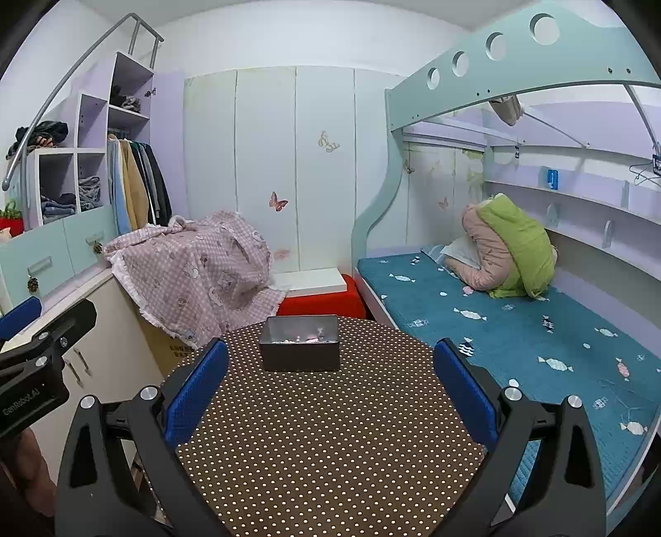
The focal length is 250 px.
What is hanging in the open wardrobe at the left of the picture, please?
Clothes are hanging there.
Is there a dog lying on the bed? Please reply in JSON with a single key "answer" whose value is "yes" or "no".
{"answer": "no"}
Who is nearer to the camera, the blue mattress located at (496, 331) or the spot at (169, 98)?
Of the blue mattress located at (496, 331) and the spot at (169, 98), the camera is closer to the blue mattress located at (496, 331).
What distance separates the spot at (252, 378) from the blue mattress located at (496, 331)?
The straight-line distance between the spot at (252, 378) and the blue mattress located at (496, 331) is 100.6cm.
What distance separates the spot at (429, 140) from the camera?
From the lens, the spot at (429, 140) is about 158.1cm away.
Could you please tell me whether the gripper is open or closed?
The gripper is open.
